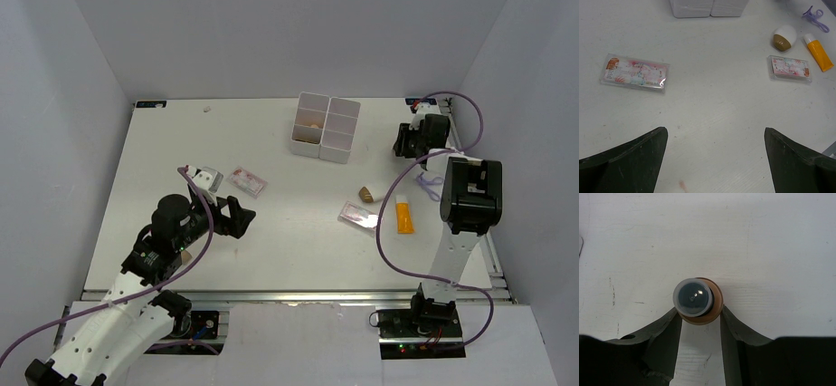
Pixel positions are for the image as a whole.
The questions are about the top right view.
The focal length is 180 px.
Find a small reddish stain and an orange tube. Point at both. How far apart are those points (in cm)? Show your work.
Small reddish stain: pixel (683, 186), depth: about 30.9 cm
Orange tube: pixel (818, 52), depth: about 49.6 cm
Difference across the image: about 44.7 cm
Depth difference = 49.6 - 30.9 = 18.7 cm
Total distance = sqrt(difference across the image^2 + depth difference^2) = sqrt(44.7^2 + 18.7^2) = 48.5 cm
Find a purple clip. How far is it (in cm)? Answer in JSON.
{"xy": [813, 18], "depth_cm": 55.4}
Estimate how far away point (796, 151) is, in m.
0.092
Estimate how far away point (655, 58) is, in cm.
37.8
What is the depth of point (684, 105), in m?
0.360
